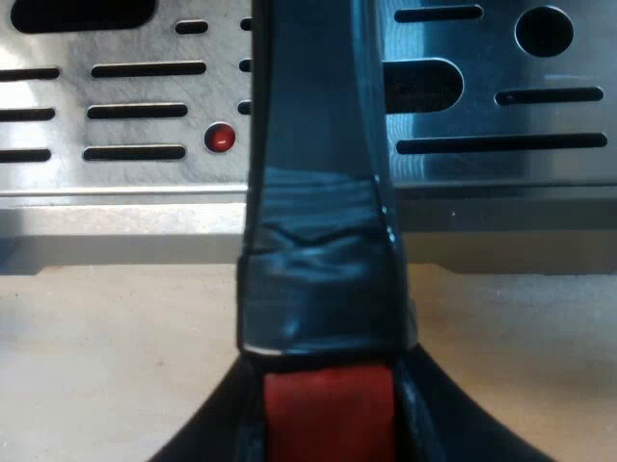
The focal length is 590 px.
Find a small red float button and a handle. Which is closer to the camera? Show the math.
Small red float button: at (220, 137), depth ≈ 20.6 cm
Handle: at (318, 192), depth ≈ 9.0 cm
Comparison: 9.0 < 20.6
Closer: handle
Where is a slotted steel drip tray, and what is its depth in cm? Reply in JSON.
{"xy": [501, 96], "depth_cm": 19.6}
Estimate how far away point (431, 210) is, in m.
0.19
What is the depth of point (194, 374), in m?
0.25
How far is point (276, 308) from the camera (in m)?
0.09
